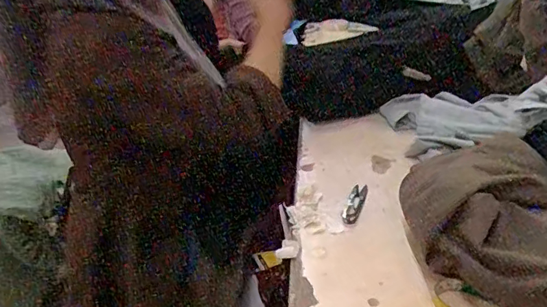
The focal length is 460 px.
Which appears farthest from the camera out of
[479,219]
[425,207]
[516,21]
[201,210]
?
[516,21]

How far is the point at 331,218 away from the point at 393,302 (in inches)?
6.45

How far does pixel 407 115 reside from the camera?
876 mm

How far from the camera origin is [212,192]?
2.296 feet

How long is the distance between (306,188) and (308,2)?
1122 millimetres

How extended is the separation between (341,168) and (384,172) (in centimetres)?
7.0

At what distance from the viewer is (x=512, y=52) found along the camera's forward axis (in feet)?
3.046

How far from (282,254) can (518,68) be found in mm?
667

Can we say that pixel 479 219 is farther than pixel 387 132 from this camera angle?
No

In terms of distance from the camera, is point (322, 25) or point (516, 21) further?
point (322, 25)

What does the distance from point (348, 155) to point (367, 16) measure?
1.206m

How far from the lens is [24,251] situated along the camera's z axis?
1.278 meters

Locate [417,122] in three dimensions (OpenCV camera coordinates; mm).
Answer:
(261, -56, 841)

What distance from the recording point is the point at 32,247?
4.206 feet

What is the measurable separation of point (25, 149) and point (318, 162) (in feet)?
3.184

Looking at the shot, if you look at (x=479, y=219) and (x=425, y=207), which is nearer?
(x=479, y=219)

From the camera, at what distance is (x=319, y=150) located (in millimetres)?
822

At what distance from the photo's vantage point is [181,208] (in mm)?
702

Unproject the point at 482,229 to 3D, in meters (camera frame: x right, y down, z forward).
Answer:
(0.205, 0.075, 0.456)

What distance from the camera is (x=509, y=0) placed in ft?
3.112

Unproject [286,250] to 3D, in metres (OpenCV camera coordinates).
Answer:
(0.016, 0.118, 0.564)

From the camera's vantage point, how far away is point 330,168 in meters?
0.763

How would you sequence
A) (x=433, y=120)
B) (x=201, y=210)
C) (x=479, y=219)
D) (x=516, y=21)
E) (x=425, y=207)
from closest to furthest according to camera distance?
(x=479, y=219) → (x=425, y=207) → (x=201, y=210) → (x=433, y=120) → (x=516, y=21)
